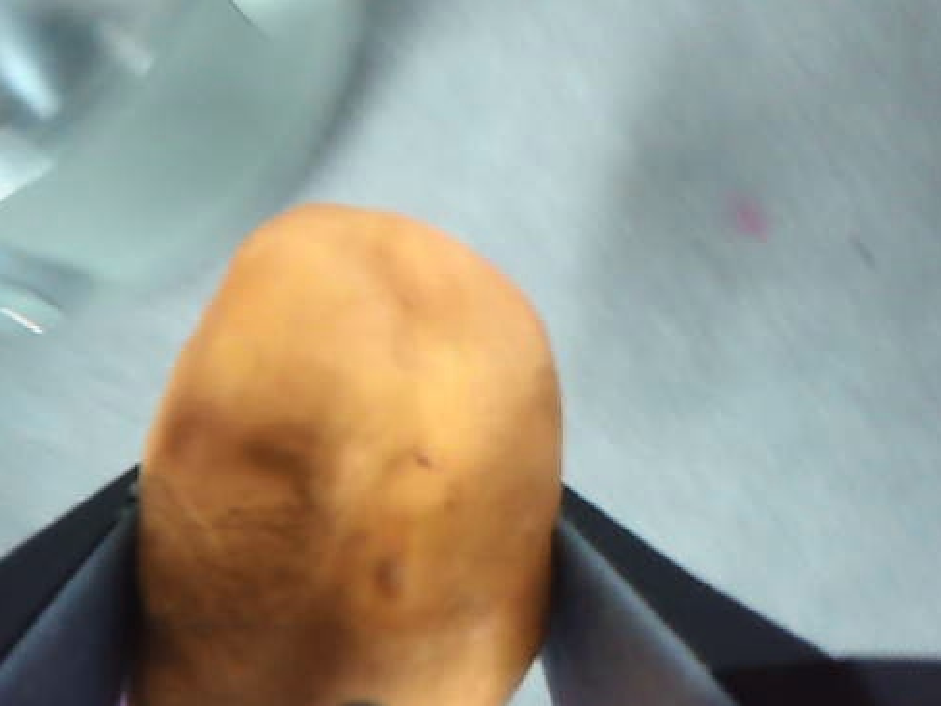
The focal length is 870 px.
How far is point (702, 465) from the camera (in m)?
0.30
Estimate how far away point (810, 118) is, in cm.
29.9
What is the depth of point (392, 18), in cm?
33.0
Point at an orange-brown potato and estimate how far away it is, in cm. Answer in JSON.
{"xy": [349, 494], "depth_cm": 9.2}
